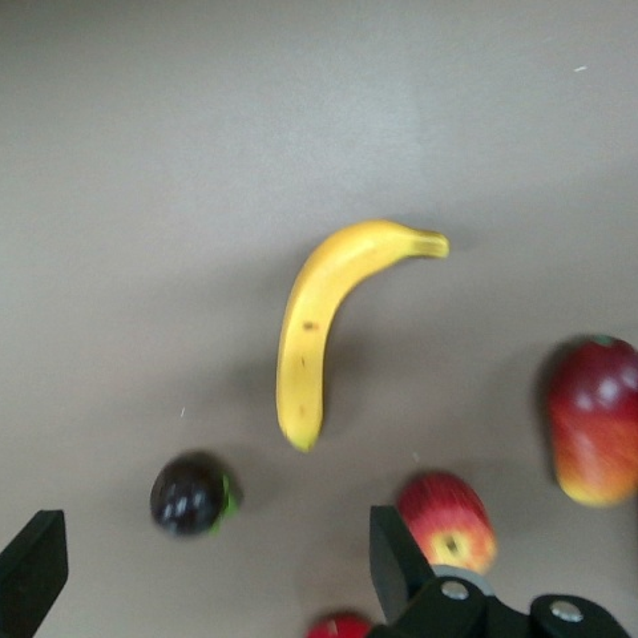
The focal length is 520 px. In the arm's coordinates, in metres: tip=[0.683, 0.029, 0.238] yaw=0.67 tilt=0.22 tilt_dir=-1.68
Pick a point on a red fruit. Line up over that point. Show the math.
Red fruit: pixel (602, 412)
Going straight down, the gripper lands at: (284, 341)
Error right in the picture ≈ 0.206 m
Error up in the picture ≈ -0.038 m
Picture right, in the arm's axes = (cos(yaw), sin(yaw)) = (cos(0.67), sin(0.67)) = (0.784, 0.621)
Picture up, in the arm's axes = (-sin(yaw), cos(yaw)) = (-0.621, 0.784)
Move = error right × picture right + error up × picture up = 0.206 × (0.784, 0.621) + (-0.038) × (-0.621, 0.784) = (0.185, 0.098) m
Target = tip + move = (0.683, 0.029) + (0.185, 0.098) = (0.868, 0.127) m
Length of the move = √(0.185² + 0.098²) = 0.209 m
Lined up before the move (within 0.02 m)? 0.209 ≥ 0.02, so no
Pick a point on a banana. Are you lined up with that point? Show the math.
Banana: pixel (358, 251)
Going straight down, the gripper lands at: (284, 341)
Error right in the picture ≈ 0.050 m
Error up in the picture ≈ 0.063 m
Picture right, in the arm's axes = (cos(yaw), sin(yaw)) = (cos(0.67), sin(0.67)) = (0.784, 0.621)
Picture up, in the arm's axes = (-sin(yaw), cos(yaw)) = (-0.621, 0.784)
Move = error right × picture right + error up × picture up = 0.050 × (0.784, 0.621) + 0.063 × (-0.621, 0.784) = (0.000, 0.080) m
Target = tip + move = (0.683, 0.029) + (0.000, 0.080) = (0.683, 0.109) m
Length of the move = √(0.000² + 0.080²) = 0.080 m
Lined up (within 0.02 m)? 0.080 ≥ 0.02, so no
